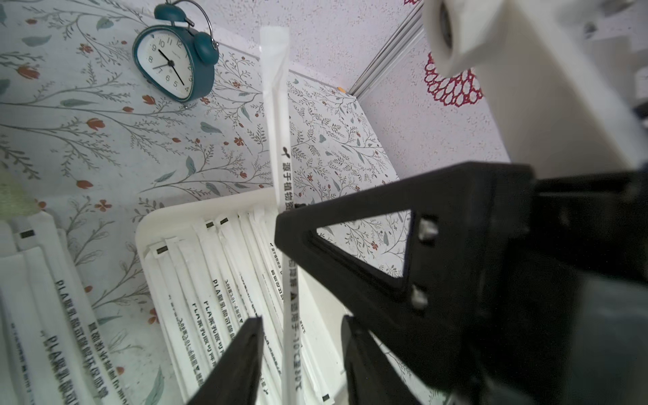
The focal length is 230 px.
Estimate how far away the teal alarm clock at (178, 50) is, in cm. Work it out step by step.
True span ≈ 10.5 cm
Edge pixels: (137, 66), (213, 38)
Apparent span = sqrt((213 - 137)^2 + (66 - 38)^2) = 81 px
Depth = focal length * true span / apparent span = 230 * 10.5 / 81 = 29.8 cm
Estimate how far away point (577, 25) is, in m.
0.062
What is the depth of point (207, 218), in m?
0.263
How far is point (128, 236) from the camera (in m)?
0.221
